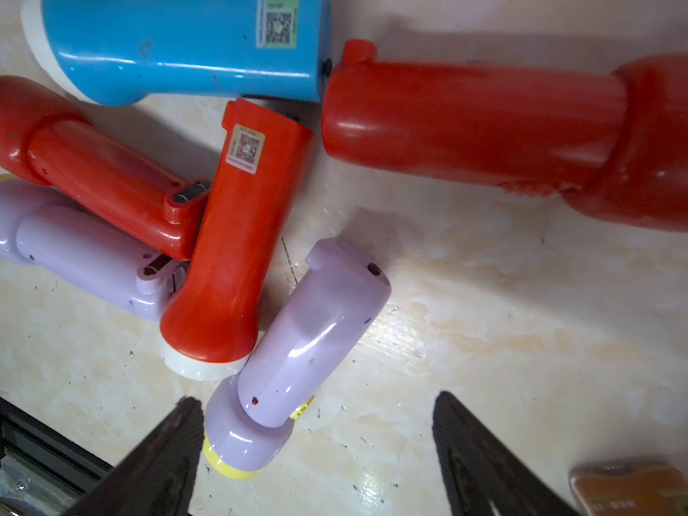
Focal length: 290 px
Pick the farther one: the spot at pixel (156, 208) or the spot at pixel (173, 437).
the spot at pixel (156, 208)
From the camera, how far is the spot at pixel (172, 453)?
7.1 cm
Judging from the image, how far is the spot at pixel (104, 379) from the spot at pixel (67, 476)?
13.0 cm
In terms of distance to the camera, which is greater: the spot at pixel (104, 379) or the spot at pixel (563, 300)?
the spot at pixel (104, 379)
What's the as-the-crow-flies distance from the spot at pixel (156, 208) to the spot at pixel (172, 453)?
9.5 cm
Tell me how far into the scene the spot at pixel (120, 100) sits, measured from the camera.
12.2 cm
